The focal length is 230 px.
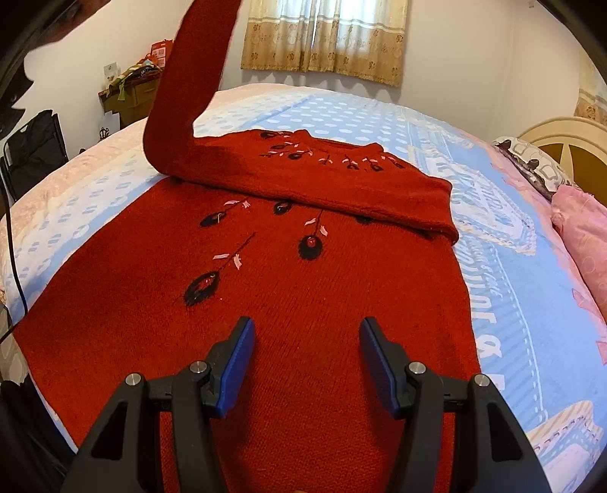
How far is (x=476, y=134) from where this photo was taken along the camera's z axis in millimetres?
1439

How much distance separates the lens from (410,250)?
0.192 meters

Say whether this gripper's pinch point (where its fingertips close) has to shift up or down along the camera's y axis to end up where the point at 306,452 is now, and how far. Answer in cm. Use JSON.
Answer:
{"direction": "down", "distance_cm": 4.8}

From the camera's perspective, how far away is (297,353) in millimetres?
116

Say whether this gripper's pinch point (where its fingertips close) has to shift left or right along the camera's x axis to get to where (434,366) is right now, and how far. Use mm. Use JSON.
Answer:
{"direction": "right", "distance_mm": 74}

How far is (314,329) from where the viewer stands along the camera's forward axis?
12.9cm

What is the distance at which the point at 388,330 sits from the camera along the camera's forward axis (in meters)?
0.130

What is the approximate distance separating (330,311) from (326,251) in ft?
0.186

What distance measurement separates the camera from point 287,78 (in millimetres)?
1697

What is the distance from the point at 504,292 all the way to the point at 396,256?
13.0 cm

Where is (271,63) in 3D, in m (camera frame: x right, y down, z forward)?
(-0.314, -1.822, 1.559)

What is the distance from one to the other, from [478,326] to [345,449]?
0.132 metres

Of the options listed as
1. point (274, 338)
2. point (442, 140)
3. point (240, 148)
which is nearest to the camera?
point (274, 338)

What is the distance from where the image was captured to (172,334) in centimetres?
11.4

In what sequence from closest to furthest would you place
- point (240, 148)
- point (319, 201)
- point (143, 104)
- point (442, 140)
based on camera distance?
1. point (319, 201)
2. point (240, 148)
3. point (442, 140)
4. point (143, 104)

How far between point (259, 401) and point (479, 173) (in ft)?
2.095

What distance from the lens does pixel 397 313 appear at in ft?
0.458

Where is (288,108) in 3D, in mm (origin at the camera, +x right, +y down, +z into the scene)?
(-52, -458, 590)

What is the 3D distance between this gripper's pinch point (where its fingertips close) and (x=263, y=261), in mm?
61

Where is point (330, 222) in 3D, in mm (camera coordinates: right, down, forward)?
(22, -35, 212)

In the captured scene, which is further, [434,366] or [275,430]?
[434,366]

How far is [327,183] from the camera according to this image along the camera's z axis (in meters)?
0.263

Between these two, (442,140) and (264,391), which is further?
(442,140)

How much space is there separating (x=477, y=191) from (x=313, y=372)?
0.461m

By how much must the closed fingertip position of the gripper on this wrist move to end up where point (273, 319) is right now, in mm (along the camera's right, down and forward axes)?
(-20, -3, 2)

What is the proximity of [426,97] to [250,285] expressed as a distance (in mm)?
2204

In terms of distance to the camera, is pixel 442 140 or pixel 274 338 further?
pixel 442 140
